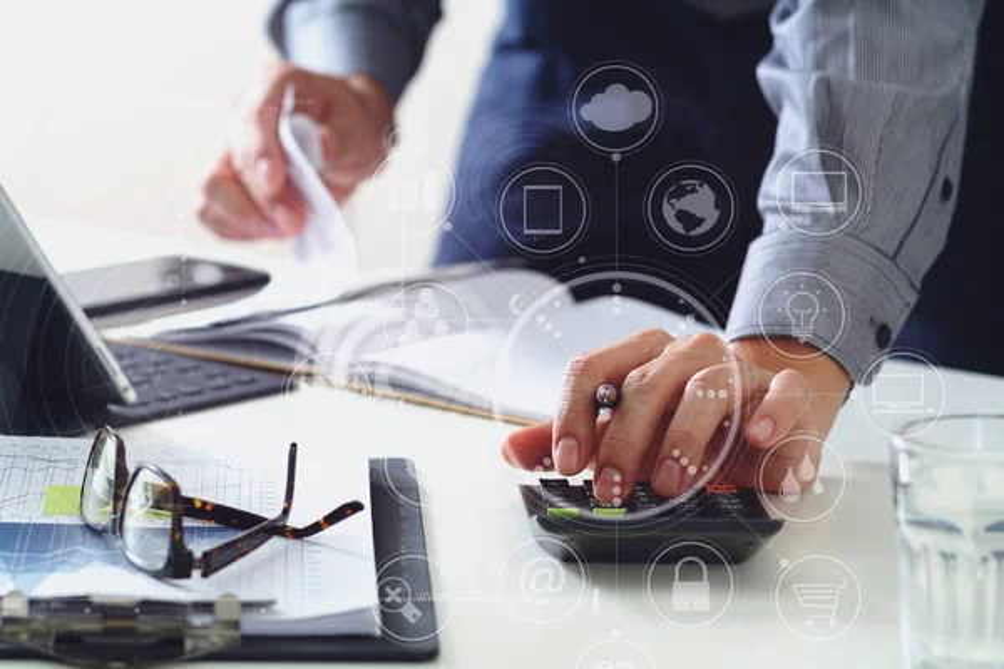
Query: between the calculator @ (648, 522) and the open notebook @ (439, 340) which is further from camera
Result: open notebook
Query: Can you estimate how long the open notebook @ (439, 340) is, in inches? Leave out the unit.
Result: 14.5
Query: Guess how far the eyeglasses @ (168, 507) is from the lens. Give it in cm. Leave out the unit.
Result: 102.6
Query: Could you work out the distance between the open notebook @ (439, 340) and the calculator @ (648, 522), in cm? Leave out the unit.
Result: 23.1
